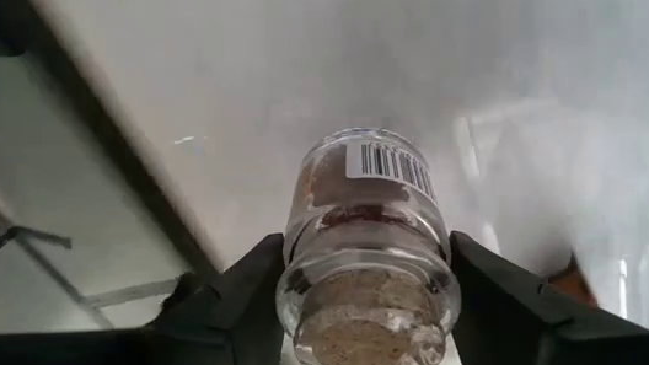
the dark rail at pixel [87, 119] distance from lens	156 millimetres
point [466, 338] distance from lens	86 millimetres
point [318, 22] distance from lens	122 millimetres
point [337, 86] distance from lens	132 millimetres
